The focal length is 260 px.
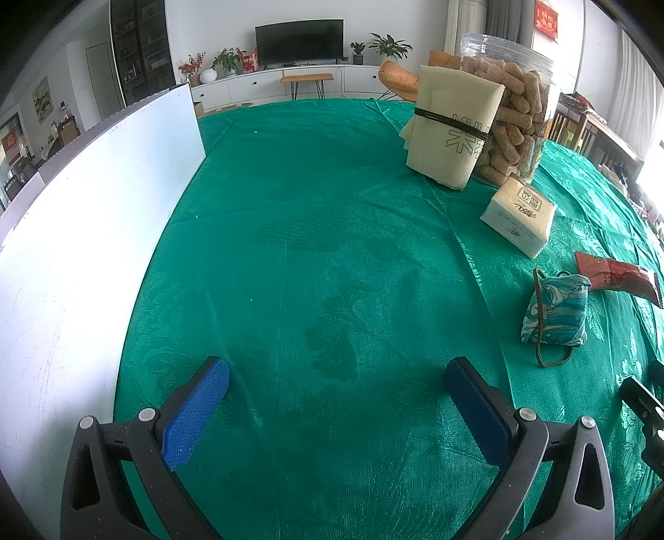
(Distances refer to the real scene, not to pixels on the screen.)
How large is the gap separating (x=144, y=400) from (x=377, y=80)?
2.760m

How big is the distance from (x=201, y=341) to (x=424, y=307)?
0.377ft

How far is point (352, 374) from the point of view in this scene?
0.107 m

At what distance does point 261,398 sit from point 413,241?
12.4cm

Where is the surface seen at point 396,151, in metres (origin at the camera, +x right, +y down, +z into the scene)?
(0.064, -0.139, 0.235)

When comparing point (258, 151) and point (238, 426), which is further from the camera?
point (258, 151)

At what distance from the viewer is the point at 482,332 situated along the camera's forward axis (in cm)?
11.6

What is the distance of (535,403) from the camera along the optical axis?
0.090 metres

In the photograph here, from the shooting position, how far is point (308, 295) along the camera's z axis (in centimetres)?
13.1

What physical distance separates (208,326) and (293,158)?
0.585 ft

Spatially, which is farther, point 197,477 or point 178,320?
point 178,320

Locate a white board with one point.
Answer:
[91,217]

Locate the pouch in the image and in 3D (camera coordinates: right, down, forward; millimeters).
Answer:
[554, 312], at (109, 14, 92)

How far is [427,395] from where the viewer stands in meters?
0.100

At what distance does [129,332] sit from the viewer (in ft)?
0.380

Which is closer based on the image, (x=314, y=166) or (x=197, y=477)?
(x=197, y=477)

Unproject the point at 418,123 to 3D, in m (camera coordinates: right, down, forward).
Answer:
(0.070, -0.138, 0.178)

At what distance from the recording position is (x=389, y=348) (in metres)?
0.113

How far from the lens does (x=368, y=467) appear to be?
0.270 feet
